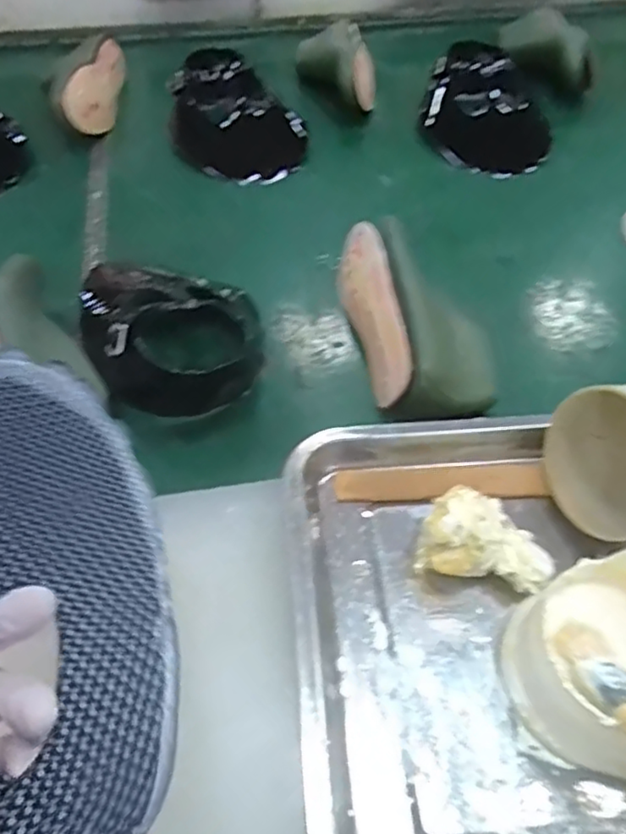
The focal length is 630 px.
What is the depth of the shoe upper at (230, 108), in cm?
74.9
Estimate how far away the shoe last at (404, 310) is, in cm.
55.8
